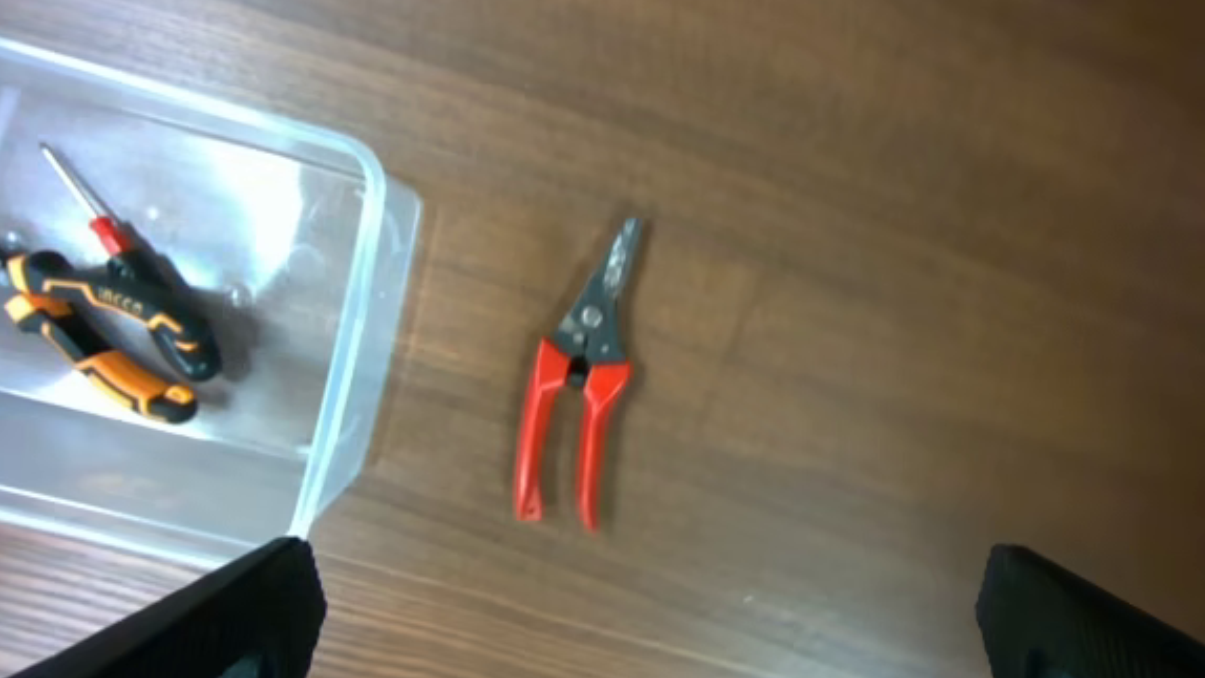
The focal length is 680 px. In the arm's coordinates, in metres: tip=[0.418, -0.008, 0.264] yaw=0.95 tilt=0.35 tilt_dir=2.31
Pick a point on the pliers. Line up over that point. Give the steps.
Pliers: pixel (582, 359)
Going straight down, the gripper lands at: (618, 347)
Error right in the image ≈ -0.019 m
Error up in the image ≈ -0.008 m
Image right, in the arm's axes = (cos(yaw), sin(yaw)) = (cos(0.95), sin(0.95)) = (0.582, 0.813)
Image up, in the arm's axes = (-sin(yaw), cos(yaw)) = (-0.813, 0.582)
Move = error right * image right + error up * image up = -0.019 * (0.582, 0.813) + (-0.008) * (-0.813, 0.582) = (-0.005, -0.020) m
Goal = tip + move = (0.418, -0.008) + (-0.005, -0.020) = (0.413, -0.028) m
Distance to move = sqrt((-0.005)^2 + (-0.020)^2) = 0.021 m
Lined up before the move (within 0.02 m)? 0.021 >= 0.02, so no
